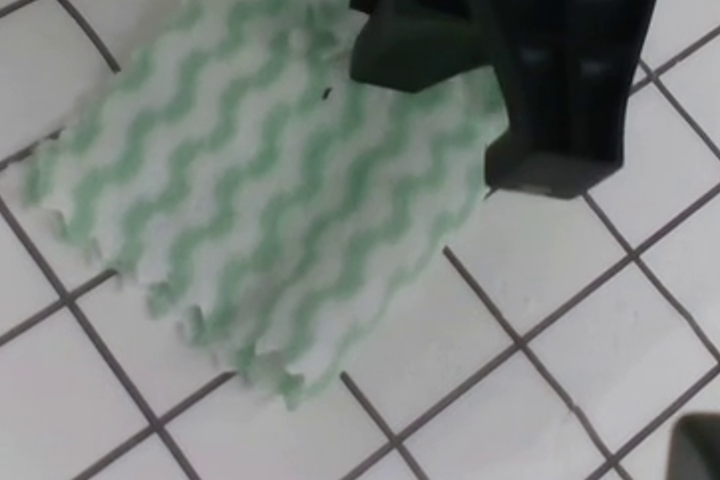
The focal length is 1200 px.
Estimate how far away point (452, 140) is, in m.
0.345
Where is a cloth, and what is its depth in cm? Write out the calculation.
Location: (271, 196)
Edge pixels: (175, 16), (427, 265)
Size in pixels = √((427 - 175)² + (265 - 16)²) = 354 px
Real size ≈ 10.1 cm
Depth = focal length · real size / size in pixels = 1200 · 10.1 / 354 = 34.2 cm
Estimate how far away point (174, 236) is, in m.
0.319
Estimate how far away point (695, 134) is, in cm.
37.2
